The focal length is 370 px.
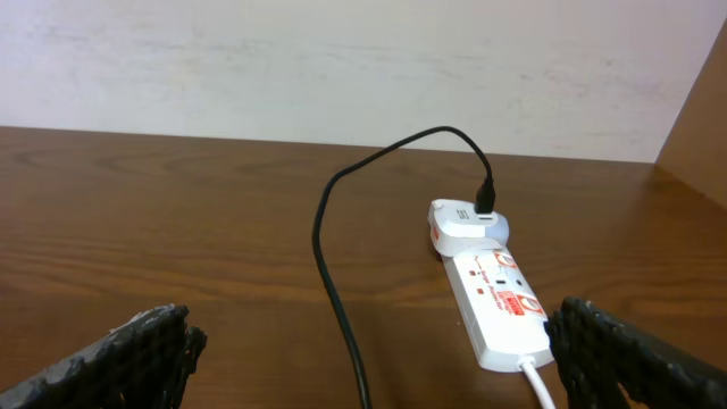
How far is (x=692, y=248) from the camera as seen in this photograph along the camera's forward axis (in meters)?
0.426

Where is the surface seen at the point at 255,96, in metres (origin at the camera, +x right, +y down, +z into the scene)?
(-0.163, -0.166, 0.572)

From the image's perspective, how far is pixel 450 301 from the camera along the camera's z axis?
328mm

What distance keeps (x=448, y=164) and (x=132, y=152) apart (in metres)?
0.476

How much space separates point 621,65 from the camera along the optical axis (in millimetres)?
558

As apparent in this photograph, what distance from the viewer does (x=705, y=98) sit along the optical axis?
0.550 meters

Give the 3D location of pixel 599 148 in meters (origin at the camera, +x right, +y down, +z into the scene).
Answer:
(0.412, -0.094, 0.630)

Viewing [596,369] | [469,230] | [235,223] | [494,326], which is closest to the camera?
[596,369]

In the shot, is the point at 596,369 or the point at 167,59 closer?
the point at 596,369

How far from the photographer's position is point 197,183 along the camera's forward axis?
47.6 cm

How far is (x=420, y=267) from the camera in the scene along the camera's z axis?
0.365 meters

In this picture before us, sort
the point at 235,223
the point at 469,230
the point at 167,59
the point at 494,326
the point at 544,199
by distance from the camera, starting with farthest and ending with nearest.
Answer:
the point at 167,59, the point at 544,199, the point at 235,223, the point at 469,230, the point at 494,326

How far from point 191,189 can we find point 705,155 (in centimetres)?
73.6

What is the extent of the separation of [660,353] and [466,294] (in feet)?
0.845

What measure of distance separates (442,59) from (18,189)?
581 millimetres

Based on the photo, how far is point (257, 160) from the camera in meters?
0.542

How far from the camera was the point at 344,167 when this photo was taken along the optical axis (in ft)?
1.778

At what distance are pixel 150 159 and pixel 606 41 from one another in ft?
2.256

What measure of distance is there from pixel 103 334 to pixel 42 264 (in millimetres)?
122

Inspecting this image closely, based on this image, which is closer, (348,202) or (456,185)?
(348,202)

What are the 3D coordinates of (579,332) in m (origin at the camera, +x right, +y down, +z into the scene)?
(0.050, 0.030, 0.084)

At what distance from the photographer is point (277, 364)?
266mm
